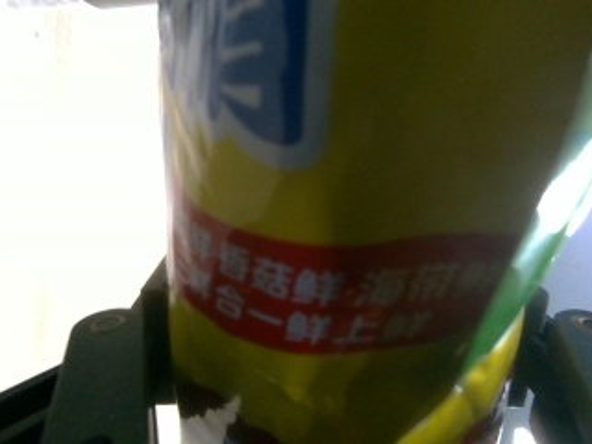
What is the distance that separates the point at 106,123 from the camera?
227mm

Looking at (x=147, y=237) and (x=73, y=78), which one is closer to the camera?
(x=73, y=78)

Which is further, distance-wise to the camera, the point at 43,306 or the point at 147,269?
the point at 147,269

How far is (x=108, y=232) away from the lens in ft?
0.782

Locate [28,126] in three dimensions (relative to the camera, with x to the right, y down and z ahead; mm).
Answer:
(-120, -43, 176)

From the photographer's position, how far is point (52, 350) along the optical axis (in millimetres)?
203

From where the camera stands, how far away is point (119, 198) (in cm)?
24.6

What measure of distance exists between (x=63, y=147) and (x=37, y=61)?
0.132 ft

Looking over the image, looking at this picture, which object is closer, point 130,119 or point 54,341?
point 54,341

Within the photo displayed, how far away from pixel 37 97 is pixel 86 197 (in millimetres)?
57

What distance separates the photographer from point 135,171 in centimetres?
26.0

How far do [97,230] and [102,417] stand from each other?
0.649 ft

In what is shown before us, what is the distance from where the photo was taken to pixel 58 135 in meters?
0.193

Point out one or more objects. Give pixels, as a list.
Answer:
- bag [357, 202]

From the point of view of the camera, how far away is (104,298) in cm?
24.1

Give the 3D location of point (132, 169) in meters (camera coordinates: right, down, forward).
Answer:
(-0.105, -0.034, 0.256)

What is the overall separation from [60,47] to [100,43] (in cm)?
3.1

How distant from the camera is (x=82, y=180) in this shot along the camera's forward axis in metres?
0.212
